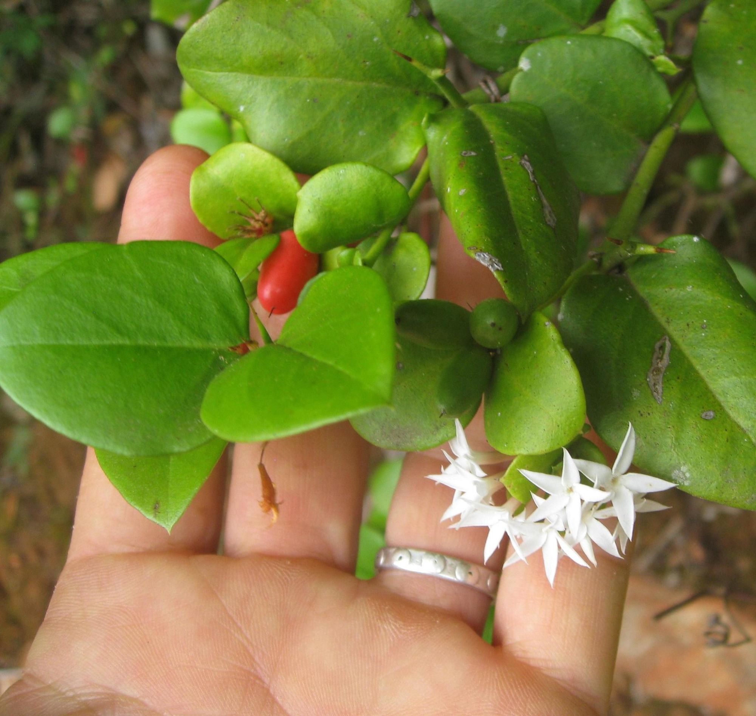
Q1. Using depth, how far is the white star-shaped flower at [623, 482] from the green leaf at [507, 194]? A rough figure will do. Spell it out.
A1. five centimetres

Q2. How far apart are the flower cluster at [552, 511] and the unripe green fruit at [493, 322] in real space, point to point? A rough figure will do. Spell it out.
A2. three centimetres

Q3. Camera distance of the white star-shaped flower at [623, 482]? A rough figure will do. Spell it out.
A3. sixteen centimetres

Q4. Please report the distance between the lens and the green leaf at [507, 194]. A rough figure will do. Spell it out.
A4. fifteen centimetres

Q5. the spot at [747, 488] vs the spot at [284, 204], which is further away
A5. the spot at [284, 204]

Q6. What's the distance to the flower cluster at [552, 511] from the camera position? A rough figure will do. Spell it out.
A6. fifteen centimetres

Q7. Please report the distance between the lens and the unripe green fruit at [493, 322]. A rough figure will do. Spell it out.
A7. fifteen centimetres

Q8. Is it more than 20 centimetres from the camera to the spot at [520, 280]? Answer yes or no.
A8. no

